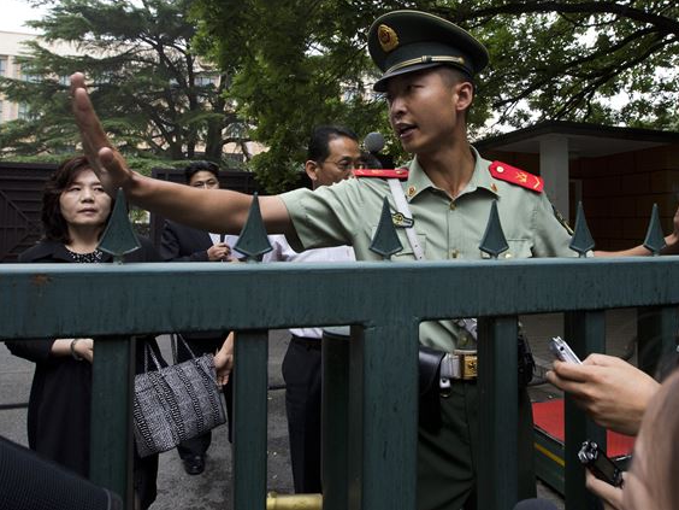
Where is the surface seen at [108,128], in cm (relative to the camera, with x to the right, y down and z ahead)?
(-832, -456, 1993)

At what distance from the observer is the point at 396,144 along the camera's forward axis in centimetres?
812

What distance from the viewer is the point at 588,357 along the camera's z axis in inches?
35.2

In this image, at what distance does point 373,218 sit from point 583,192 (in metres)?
11.3

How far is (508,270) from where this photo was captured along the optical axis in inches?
35.0

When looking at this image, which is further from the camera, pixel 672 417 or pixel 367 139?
pixel 367 139

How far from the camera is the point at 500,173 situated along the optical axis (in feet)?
5.70

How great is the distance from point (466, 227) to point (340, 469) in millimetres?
842

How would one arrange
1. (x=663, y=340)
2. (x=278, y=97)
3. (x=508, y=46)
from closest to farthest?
(x=663, y=340) → (x=278, y=97) → (x=508, y=46)

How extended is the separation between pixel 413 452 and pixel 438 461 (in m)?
0.67

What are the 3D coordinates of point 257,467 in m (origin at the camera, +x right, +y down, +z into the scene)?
(-0.11, 0.30, 0.77)

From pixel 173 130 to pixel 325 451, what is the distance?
22576mm

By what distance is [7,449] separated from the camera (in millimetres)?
513

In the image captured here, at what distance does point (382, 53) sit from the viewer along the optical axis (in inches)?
71.9

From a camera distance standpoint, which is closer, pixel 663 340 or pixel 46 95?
pixel 663 340

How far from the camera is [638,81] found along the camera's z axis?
412 inches

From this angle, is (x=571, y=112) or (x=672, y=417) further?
(x=571, y=112)

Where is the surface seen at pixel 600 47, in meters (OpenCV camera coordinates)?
(4.31, -3.43, 9.06)

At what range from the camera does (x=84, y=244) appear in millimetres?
2161

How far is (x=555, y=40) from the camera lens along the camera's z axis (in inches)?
355

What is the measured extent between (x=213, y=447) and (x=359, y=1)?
492 cm

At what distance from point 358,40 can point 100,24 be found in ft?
57.9

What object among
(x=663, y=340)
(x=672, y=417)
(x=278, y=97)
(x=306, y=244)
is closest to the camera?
(x=672, y=417)
